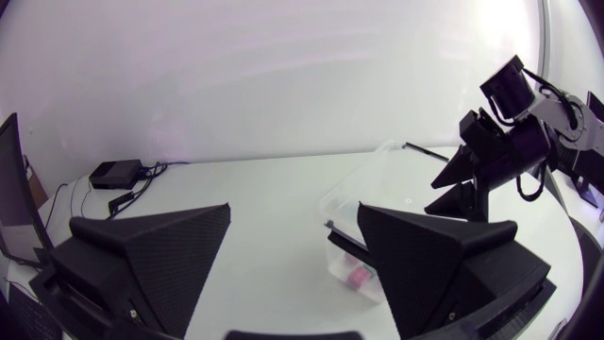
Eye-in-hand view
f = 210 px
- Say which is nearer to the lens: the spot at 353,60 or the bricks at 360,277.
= bricks at 360,277
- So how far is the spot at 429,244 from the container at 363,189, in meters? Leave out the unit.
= 0.342
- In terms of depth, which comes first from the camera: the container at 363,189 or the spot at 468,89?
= container at 363,189
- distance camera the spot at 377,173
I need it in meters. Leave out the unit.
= 0.418
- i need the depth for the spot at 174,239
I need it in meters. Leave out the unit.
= 0.061
